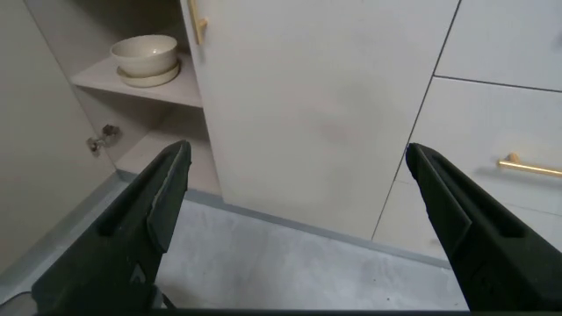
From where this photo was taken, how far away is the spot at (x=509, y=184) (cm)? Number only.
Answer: 50.5
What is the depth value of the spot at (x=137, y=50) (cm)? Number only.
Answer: 70.8
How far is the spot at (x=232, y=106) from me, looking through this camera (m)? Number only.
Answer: 0.571
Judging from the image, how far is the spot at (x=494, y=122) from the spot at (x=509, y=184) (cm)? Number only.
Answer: 14.1
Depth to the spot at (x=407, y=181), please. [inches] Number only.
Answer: 22.2
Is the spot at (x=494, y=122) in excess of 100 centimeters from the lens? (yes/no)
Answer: No
